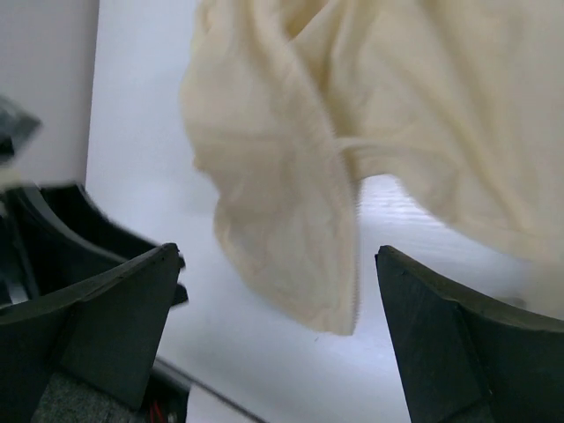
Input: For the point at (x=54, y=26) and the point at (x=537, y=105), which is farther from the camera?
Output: point at (x=54, y=26)
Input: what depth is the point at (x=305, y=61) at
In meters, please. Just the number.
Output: 0.323
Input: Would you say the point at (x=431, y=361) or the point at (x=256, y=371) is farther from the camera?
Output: point at (x=256, y=371)
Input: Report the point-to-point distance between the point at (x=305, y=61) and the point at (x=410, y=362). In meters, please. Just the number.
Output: 0.285
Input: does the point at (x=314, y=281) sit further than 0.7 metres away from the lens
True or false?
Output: false
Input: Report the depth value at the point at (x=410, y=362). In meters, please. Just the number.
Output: 0.110
